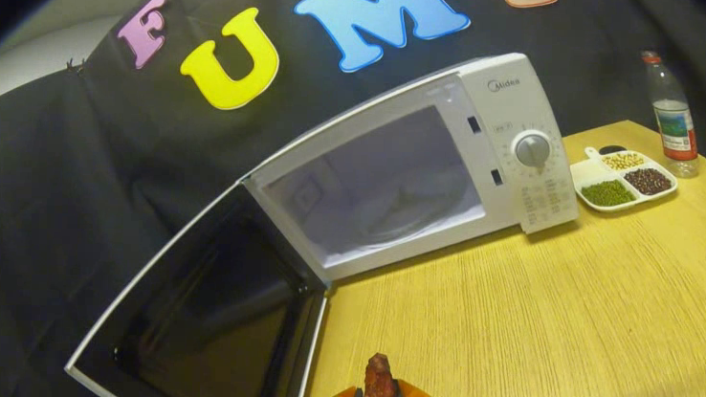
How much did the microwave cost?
Can't tell from the photo.
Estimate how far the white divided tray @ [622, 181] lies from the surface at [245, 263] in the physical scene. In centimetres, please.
50.4 centimeters
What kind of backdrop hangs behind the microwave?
It is a black cloth-like backdrop with big colourful letters on it.
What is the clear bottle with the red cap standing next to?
A white divided dish.
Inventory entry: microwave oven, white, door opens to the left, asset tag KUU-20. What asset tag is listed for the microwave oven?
The microwave oven's asset tag is KUU-20.
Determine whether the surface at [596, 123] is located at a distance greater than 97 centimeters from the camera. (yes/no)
No
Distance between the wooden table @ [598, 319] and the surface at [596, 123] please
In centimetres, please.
64.2 centimeters or so.
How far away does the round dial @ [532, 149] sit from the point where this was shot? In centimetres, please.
About 28.2 centimeters.
